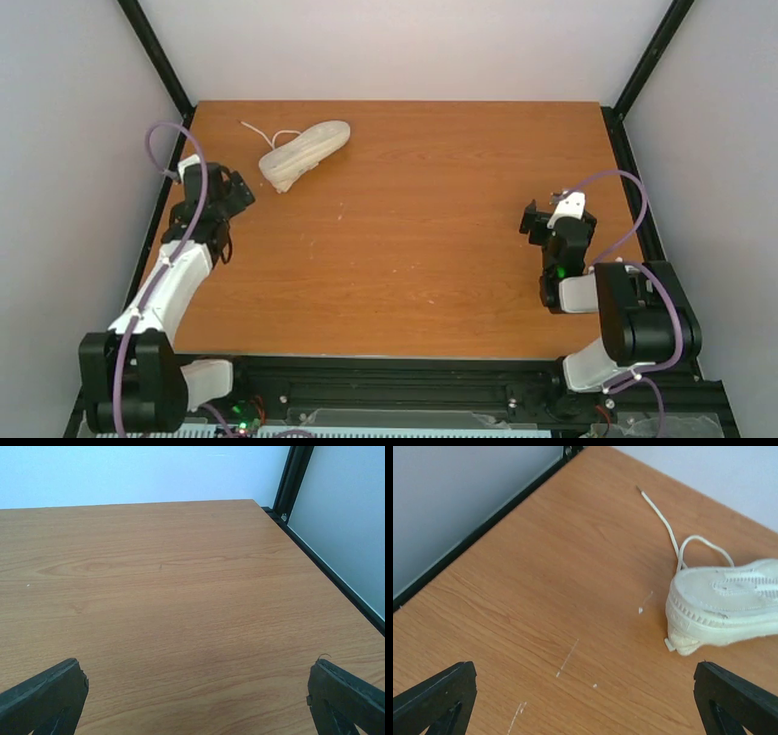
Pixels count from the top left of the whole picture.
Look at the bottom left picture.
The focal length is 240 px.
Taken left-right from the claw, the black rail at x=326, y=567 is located 22 cm to the right.
